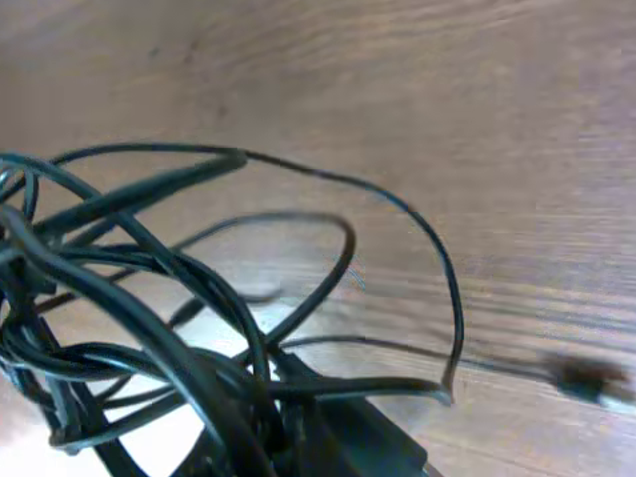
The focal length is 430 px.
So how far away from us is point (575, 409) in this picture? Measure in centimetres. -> Point (575, 409) sits about 23.3 cm away.
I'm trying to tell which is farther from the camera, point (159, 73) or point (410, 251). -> My answer is point (159, 73).
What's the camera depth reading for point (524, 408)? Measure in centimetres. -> The depth is 24.5 cm.
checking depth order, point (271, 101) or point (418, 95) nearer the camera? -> Should be point (418, 95).
